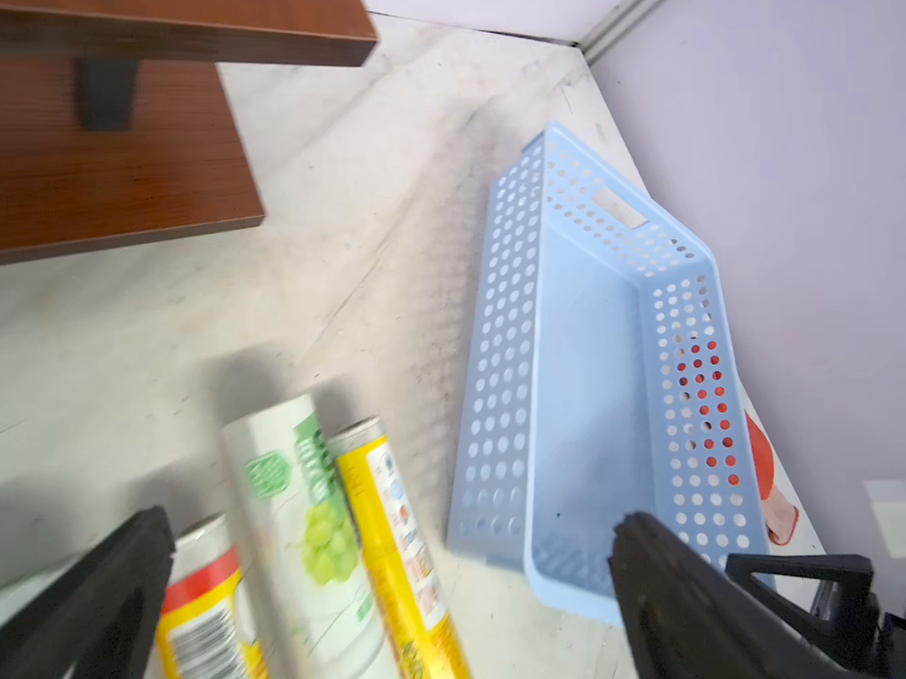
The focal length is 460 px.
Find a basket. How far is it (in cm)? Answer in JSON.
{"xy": [602, 430], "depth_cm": 41.3}
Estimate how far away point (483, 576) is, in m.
0.302
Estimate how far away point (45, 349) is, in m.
0.221
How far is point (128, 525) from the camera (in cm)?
8.6
